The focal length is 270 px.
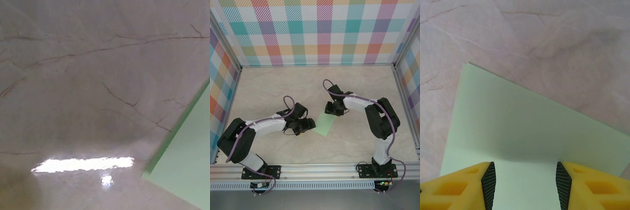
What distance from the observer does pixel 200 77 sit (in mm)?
112

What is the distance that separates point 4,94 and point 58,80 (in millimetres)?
17

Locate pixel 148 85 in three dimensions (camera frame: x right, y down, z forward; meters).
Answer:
(0.017, -0.008, 0.104)

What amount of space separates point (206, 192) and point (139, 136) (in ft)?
0.194

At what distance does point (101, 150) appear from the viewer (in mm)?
105

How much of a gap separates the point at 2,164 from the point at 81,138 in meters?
0.028

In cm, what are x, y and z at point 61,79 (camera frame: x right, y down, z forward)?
(-1.4, -0.8, 9.1)

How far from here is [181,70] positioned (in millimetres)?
107

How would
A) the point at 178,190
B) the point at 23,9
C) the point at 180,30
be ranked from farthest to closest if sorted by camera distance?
the point at 178,190, the point at 180,30, the point at 23,9

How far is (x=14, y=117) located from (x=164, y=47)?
5.9 cm

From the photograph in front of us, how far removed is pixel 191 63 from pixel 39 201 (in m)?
0.081

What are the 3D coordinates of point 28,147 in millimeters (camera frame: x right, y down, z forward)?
(-26, 15, 94)

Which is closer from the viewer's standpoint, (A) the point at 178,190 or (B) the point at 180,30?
(B) the point at 180,30

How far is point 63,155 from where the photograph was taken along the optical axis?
0.326 ft

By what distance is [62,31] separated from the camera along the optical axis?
0.087 m

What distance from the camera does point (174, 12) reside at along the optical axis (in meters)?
0.099

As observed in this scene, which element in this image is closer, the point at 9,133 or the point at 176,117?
the point at 9,133

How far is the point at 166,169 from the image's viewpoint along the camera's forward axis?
0.396ft

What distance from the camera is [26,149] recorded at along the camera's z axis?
0.094 metres

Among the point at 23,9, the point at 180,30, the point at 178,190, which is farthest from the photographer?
the point at 178,190

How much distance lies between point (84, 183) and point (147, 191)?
0.032m

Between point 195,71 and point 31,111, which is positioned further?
point 195,71

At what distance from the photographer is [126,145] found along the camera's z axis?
10.8 cm
